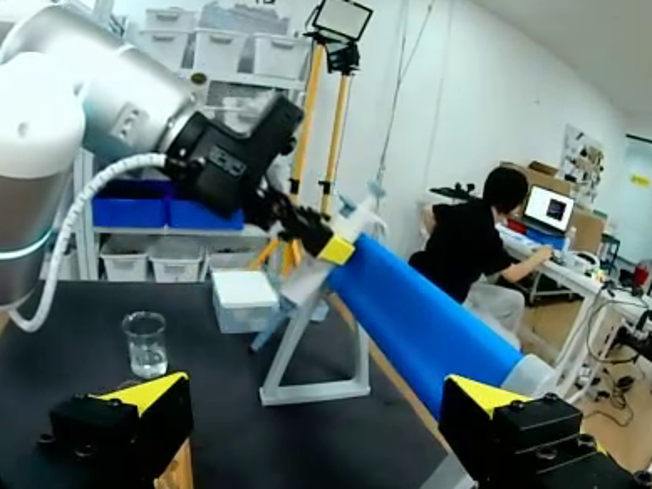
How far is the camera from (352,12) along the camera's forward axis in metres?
1.493

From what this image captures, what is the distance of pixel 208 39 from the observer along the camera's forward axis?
1.546m

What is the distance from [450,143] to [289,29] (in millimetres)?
1620

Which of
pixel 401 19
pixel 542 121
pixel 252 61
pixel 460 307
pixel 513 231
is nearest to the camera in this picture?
pixel 460 307

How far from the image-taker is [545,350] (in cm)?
202.2

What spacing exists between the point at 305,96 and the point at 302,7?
0.962 meters

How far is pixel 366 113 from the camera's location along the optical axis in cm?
249.9

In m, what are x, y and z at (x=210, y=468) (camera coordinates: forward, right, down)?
(0.333, -0.133, 0.257)

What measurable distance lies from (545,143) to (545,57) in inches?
38.06

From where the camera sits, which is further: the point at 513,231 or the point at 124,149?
the point at 513,231

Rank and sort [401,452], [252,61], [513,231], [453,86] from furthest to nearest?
[453,86]
[513,231]
[252,61]
[401,452]

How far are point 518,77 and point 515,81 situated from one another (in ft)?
0.240

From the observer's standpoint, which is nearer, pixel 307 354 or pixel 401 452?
pixel 401 452

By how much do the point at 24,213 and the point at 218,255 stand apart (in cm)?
203.5

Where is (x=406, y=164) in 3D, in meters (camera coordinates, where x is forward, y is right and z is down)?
(2.759, 0.648, -0.644)

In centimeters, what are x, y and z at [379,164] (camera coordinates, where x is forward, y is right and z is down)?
(267.9, 41.6, -61.8)

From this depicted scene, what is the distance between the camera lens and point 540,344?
74.63 inches

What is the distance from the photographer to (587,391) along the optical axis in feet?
5.408

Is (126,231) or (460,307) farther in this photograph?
(126,231)

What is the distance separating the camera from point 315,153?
2.436m

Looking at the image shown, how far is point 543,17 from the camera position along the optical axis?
7.238 feet

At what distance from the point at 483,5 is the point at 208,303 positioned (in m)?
3.347

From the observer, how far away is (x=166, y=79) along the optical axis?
0.238m
